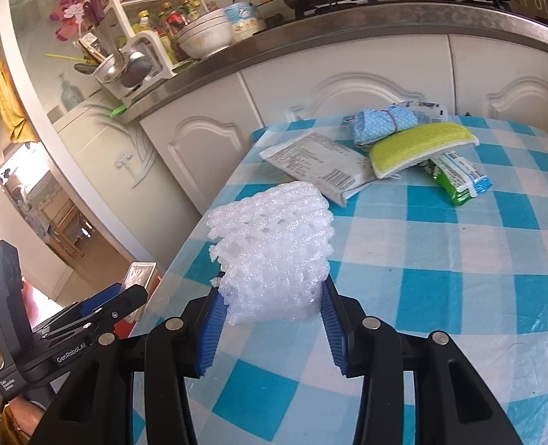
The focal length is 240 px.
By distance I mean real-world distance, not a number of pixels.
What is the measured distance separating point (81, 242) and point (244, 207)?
3.050m

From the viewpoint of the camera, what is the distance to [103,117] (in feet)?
1.883

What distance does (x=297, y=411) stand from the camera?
0.131 m

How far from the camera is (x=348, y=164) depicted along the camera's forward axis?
267 mm

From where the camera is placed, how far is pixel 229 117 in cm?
51.7

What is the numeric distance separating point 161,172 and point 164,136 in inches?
8.08

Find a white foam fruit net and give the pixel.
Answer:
(275, 248)

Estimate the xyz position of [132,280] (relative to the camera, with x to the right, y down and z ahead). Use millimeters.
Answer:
(-149, 62, 215)

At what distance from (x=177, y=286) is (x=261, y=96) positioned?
399 millimetres

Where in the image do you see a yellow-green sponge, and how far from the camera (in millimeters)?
(418, 148), 211 millimeters

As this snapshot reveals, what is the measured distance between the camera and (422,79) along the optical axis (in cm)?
30.3

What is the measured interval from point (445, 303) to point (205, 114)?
1.946ft

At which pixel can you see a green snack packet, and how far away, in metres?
(457,178), 0.204 metres

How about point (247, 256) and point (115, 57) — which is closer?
point (247, 256)

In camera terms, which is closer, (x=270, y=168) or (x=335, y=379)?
(x=335, y=379)

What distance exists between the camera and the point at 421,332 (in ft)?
0.456

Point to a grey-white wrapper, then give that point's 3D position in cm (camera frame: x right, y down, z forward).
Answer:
(313, 163), at (4.8, -7.0, 27.7)

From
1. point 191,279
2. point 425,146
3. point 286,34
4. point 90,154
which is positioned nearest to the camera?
point 425,146

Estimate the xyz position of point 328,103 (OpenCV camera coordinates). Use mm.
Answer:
(107, -231, 416)

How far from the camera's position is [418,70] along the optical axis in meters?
0.294

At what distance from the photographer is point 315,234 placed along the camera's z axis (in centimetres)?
11.5
